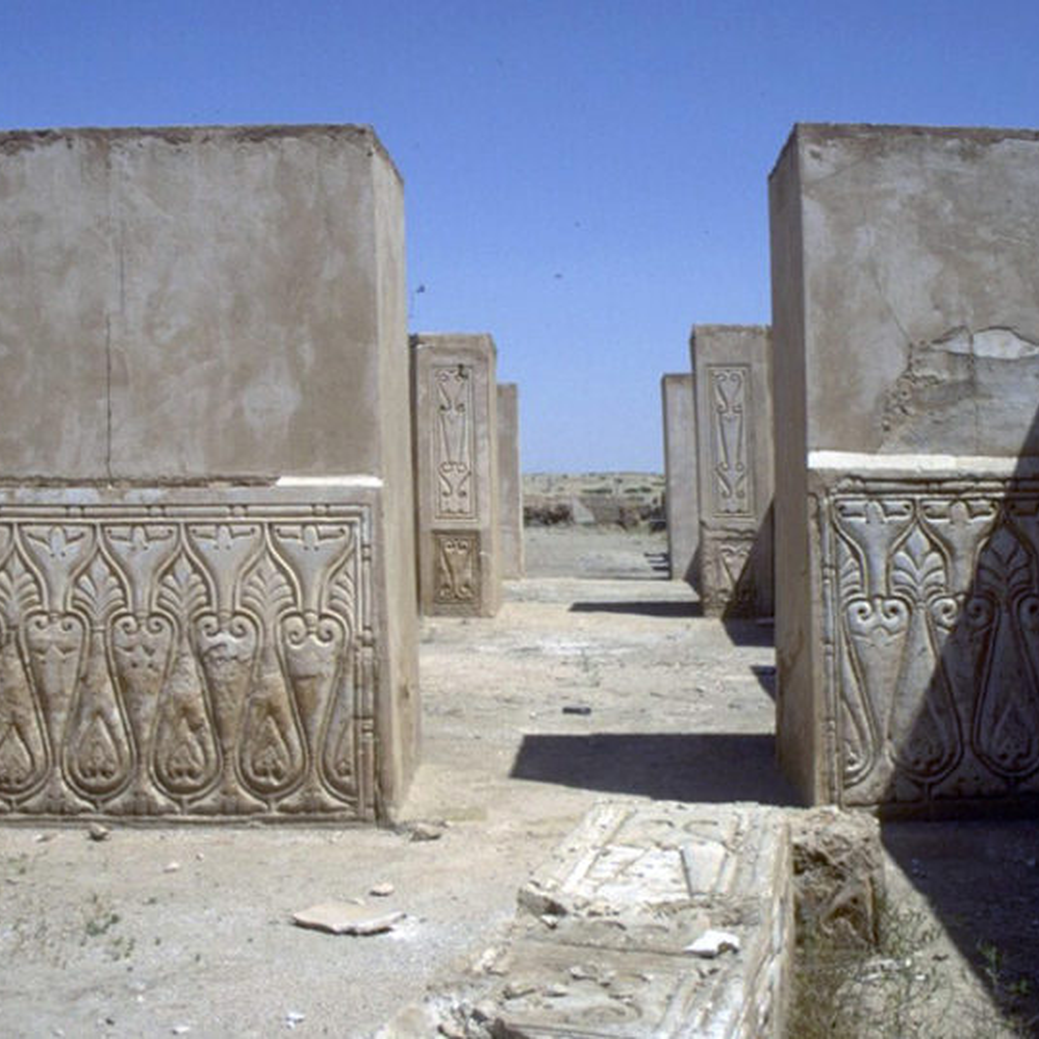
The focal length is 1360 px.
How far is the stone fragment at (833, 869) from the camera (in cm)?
359.4
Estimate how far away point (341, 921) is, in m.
3.961
